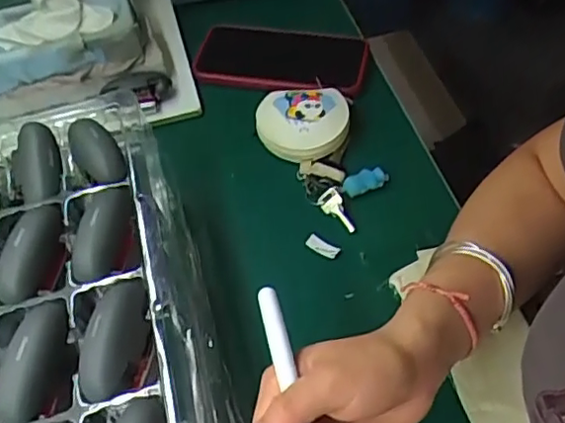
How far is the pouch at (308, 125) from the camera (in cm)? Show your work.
Endpoints: (255, 125), (350, 125)
True size ≈ 8.3 cm
Size in the image = 350 − 255 = 95 px
Focal length ≈ 600 px
Depth = focal length × true size / size in the image = 600 × 8.3 / 95 = 52.4 cm
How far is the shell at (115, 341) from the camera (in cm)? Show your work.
Endpoints: (135, 279), (95, 402)
True size ≈ 6.8 cm
Size in the image = √((135 − 95)² + (402 − 279)²) = 129 px
Depth = focal length × true size / size in the image = 600 × 6.8 / 129 = 31.6 cm
